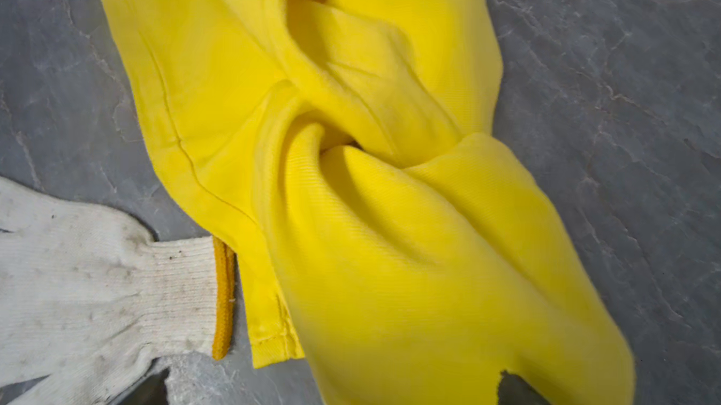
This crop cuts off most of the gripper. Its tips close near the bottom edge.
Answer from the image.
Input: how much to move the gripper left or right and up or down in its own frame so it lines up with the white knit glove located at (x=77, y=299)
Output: left 15.1 cm, down 6.1 cm
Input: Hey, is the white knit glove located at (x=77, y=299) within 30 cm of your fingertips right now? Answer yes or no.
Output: yes
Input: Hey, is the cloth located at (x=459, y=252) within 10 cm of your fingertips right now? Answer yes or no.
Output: yes
